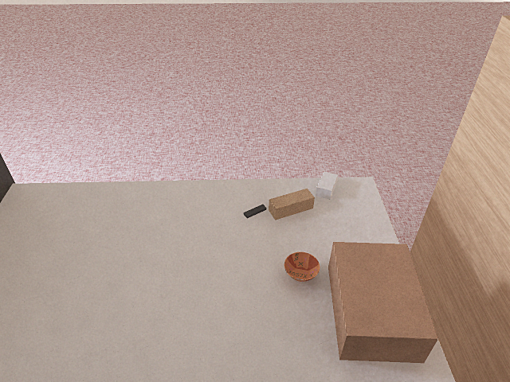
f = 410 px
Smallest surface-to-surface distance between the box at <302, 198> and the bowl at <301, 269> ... 15.8 centimetres
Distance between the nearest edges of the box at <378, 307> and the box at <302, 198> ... 20.7 centimetres
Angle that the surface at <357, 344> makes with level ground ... 90°
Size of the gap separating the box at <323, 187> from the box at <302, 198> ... 3.5 centimetres
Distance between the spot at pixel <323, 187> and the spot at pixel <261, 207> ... 19.6 centimetres
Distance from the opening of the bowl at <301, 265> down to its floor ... 3.4 centimetres
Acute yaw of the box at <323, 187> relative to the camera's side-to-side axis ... 68°
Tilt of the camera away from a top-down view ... 49°
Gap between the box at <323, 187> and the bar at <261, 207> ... 16.4 centimetres
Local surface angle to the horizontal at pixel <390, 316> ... 0°
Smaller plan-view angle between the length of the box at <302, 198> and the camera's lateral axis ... 23°
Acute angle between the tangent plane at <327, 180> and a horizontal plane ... 0°
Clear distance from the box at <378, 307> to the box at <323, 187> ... 25.9 centimetres
